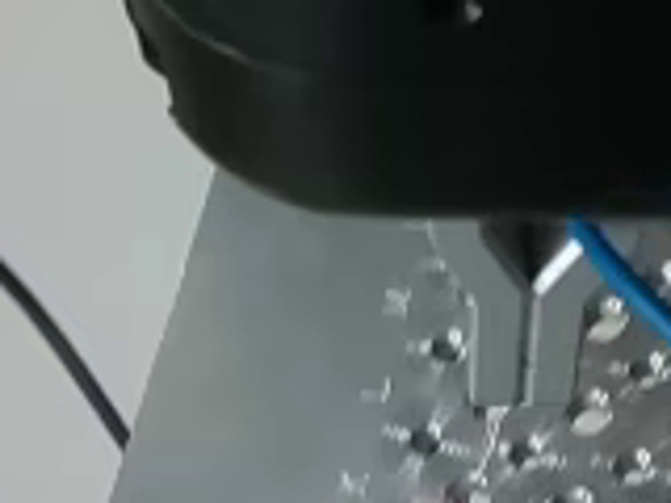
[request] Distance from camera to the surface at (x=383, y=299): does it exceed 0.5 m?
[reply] No
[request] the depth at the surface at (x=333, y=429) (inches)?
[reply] Roughly 10.0 in from the viewpoint.
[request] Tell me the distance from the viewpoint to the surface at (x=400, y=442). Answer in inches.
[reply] Close to 9.8 in.
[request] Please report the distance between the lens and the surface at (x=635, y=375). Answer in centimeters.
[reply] 24.3 cm from the camera.
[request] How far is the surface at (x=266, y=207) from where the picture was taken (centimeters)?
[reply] 28.2 cm from the camera.
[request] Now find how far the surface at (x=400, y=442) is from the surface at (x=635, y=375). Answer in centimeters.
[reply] approx 4.8 cm
